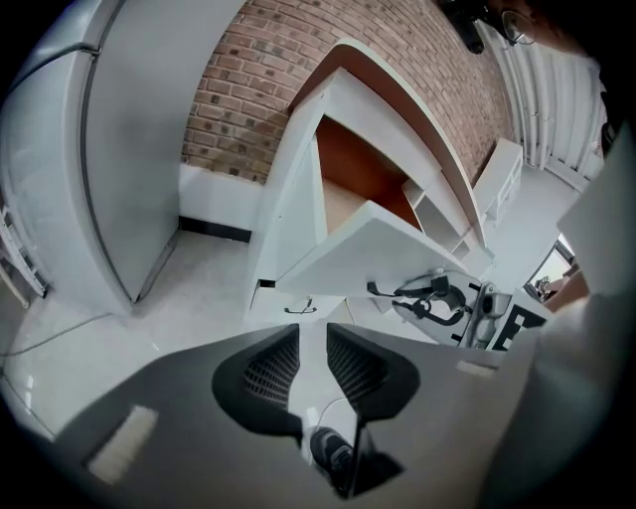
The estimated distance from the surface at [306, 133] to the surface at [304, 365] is 68.9 cm.
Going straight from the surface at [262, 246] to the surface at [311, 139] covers 22.6 cm.
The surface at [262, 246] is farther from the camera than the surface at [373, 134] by 10.5 cm.
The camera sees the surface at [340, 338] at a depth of 9.0 cm.
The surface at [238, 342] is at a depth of 7.1 cm.
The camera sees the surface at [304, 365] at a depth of 49.4 cm.
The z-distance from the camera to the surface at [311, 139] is 20.2 cm.
